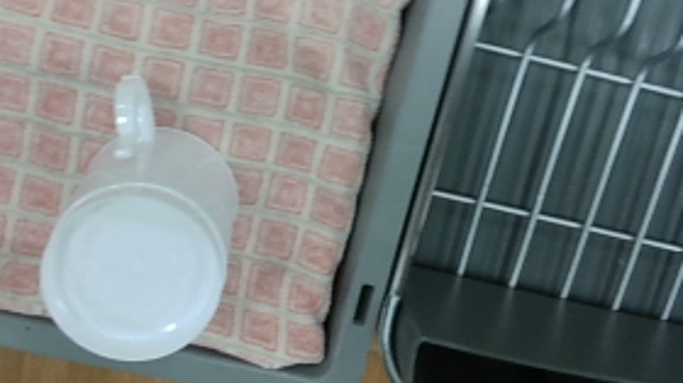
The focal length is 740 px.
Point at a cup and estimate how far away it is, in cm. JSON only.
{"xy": [135, 267], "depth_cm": 27.6}
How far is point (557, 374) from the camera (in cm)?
40.3
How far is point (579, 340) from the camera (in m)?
0.358
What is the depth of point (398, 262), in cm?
33.6
